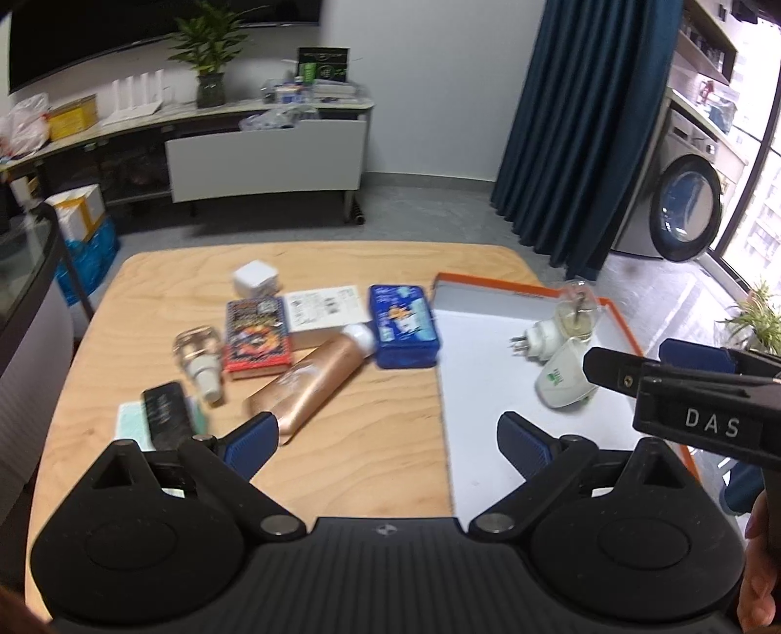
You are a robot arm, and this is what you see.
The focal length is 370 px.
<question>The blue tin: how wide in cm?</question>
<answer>6.1 cm</answer>
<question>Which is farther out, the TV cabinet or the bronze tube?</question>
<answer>the TV cabinet</answer>
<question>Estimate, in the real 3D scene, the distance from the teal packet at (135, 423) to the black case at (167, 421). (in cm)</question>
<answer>4.4 cm</answer>
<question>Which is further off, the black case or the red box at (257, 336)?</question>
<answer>the red box</answer>
